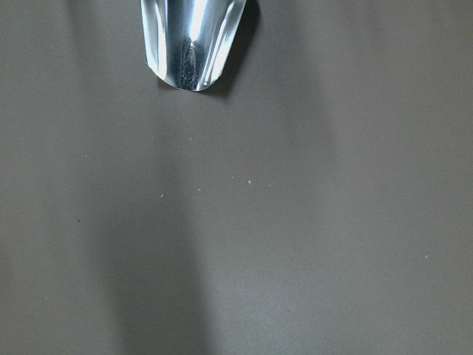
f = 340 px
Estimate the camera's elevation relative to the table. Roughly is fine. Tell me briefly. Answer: The lens's height over the table is 32 cm.
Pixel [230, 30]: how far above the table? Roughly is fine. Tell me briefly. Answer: Measured up from the table, pixel [230, 30] is at 2 cm.
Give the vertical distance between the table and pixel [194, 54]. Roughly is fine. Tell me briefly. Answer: Measured up from the table, pixel [194, 54] is at 2 cm.
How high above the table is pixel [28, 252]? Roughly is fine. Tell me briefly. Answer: Pixel [28, 252] is 0 cm above the table.
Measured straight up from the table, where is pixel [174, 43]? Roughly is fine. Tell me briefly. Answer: Measured up from the table, pixel [174, 43] is at 2 cm.
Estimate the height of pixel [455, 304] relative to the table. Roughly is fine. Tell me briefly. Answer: Measured up from the table, pixel [455, 304] is at 0 cm.
